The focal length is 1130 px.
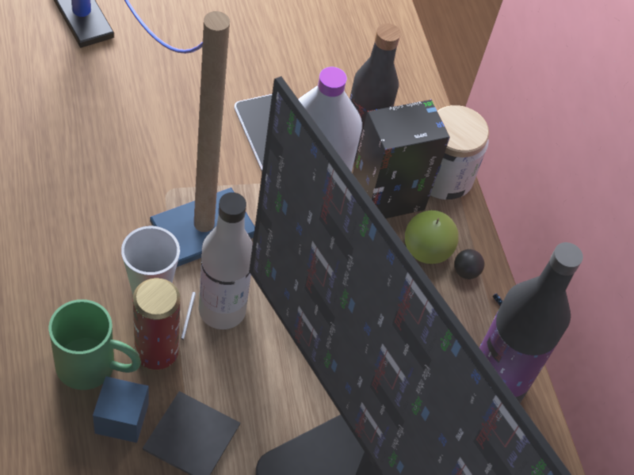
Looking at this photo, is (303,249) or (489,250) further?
(489,250)

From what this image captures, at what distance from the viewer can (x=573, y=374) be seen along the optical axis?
194.1cm

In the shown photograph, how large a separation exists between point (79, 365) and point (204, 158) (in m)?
0.280

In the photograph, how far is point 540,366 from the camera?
1300 millimetres

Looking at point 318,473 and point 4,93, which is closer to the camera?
point 318,473

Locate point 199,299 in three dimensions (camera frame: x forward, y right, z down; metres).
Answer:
(1.394, -0.145, 0.077)

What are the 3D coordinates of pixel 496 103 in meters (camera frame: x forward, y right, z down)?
(2.129, 0.339, -0.253)

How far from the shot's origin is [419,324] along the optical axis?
0.950 m

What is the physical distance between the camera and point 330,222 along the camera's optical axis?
1031mm

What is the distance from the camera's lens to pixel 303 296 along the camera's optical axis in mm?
1168

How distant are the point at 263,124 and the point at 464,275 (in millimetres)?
357

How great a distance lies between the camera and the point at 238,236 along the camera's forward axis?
4.138ft

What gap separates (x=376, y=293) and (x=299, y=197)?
133 millimetres

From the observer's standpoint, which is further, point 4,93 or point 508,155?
point 508,155

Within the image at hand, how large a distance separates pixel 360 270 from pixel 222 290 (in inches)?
13.71

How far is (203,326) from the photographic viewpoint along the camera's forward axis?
55.27 inches

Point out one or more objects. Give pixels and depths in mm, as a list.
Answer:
- bottle (226,266): 1286 mm

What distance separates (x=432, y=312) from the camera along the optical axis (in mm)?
920
